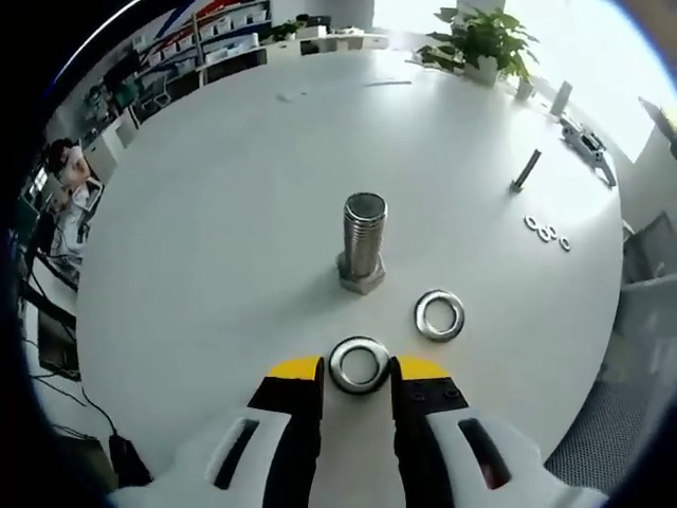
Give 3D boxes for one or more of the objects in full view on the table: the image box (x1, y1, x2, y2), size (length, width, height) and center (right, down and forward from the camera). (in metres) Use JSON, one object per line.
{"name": "large metal bolt", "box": [337, 193, 387, 294], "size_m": [0.026, 0.021, 0.067], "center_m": [0.013, 0.001, 0.117]}

